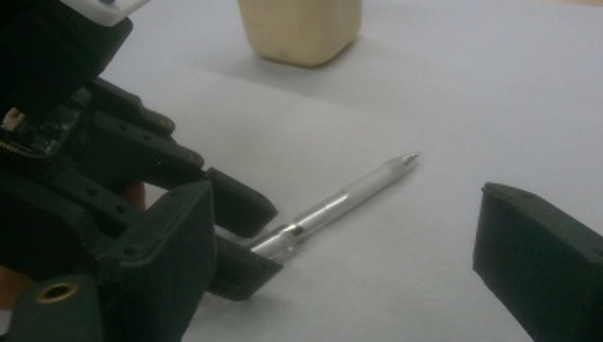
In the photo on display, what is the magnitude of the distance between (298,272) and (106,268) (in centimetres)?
12.1

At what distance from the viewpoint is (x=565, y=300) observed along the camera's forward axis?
0.07 m

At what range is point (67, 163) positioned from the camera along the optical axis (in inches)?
5.04

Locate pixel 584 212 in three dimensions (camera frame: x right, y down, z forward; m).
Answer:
(0.139, 0.020, 0.184)

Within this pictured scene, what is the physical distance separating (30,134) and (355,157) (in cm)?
16.2

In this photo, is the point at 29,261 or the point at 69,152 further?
the point at 69,152

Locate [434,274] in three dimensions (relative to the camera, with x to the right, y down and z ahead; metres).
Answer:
(0.060, 0.046, 0.170)

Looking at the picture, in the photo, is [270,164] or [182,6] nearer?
[270,164]

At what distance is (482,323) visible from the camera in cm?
15.1

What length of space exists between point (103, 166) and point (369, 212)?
0.13m

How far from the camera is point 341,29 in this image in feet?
1.00

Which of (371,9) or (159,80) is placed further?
(371,9)

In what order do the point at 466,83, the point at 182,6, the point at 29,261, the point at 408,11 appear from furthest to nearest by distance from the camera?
the point at 182,6
the point at 408,11
the point at 466,83
the point at 29,261

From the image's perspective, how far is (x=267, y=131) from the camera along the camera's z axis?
0.860 ft

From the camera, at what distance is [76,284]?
0.06 metres

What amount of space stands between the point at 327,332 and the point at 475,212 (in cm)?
9.7

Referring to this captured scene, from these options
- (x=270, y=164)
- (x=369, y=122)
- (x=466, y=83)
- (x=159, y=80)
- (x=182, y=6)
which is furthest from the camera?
(x=182, y=6)

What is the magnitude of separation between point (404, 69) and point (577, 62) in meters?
0.13

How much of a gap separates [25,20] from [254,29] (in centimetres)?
23.5

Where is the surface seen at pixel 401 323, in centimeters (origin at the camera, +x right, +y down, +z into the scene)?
(4.1, 6.3, 15.5)

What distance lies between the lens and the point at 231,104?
29.2 centimetres

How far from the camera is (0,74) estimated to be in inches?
3.94

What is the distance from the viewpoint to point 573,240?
0.07 meters
